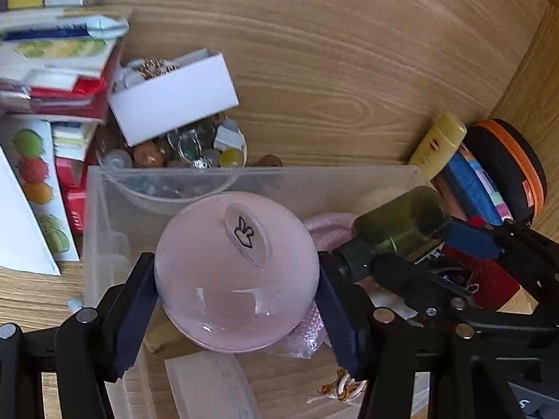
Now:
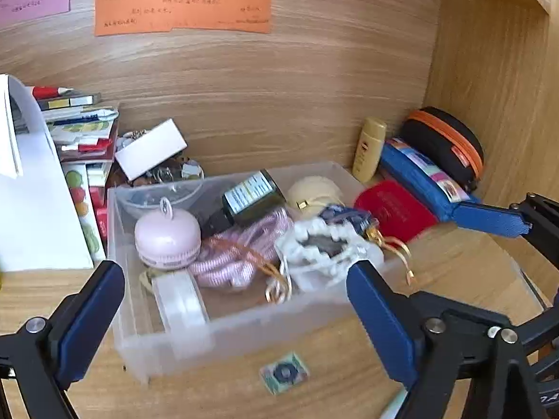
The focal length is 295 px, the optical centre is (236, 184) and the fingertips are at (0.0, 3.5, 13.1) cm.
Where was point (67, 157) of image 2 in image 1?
[11, 108]
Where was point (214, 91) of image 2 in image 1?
[281, 22]
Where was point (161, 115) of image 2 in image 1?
[195, 42]
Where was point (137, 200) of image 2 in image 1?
[137, 184]
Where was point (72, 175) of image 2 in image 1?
[26, 137]
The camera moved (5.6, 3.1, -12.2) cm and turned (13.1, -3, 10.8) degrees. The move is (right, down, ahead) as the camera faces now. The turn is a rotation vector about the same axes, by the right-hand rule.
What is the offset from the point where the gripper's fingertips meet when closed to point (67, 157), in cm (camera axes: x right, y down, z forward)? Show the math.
In image 1: (11, 108)
Lens distortion: large, but it mostly cancels out here
With the camera's turn undone = (11, 108) rotated by (-13.1, 3, -10.8) degrees = (34, 218)
Shift in y = 218 - 157 = 61 px
Pixels from centre = 218 - 184 = 34 px
Depth = (focal length · move down - pixels from centre · move ahead) / shift = (295 · 3.1 - 34 · (-12.2)) / 61 = (914.5 - (-414.8)) / 61 = 1329.3 / 61 = 21.8 cm
Right of the camera ≈ -14.3 cm
Down from the camera ≈ -2.3 cm
From the fingertips = (right, down, depth) - fingertips = (-14.3, -2.3, 21.8) - (0.0, 3.5, 13.1) = (-14.3, -5.8, 8.7) cm
Would closing now pinch that exact spot? no
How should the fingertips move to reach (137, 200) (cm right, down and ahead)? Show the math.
In image 1: (137, 184)
Lens distortion: small
With the camera's turn undone = (137, 184) rotated by (-13.1, 3, -10.8) degrees = (159, 269)
Shift in y = 269 - 200 = 69 px
Pixels from centre = 269 - 184 = 85 px
Depth = (focal length · move down - pixels from centre · move ahead) / shift = (295 · 3.1 - 85 · (-12.2)) / 69 = (914.5 - (-1037)) / 69 = 1951.5 / 69 = 28.3 cm
Right of the camera ≈ -9.9 cm
Down from the camera ≈ 1.6 cm
From the fingertips = (right, down, depth) - fingertips = (-9.9, 1.6, 28.3) - (0.0, 3.5, 13.1) = (-9.9, -1.9, 15.2) cm
Would closing now pinch that exact spot? no
